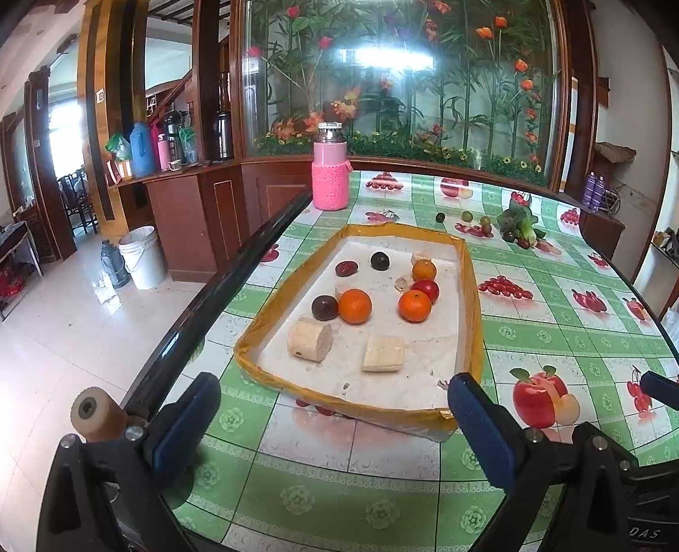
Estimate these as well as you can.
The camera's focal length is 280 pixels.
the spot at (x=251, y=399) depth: 8.0 inches.
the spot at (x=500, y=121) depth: 45.1 inches.
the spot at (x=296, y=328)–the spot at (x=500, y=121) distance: 62.0 inches.
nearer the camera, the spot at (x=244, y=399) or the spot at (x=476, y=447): The spot at (x=476, y=447).
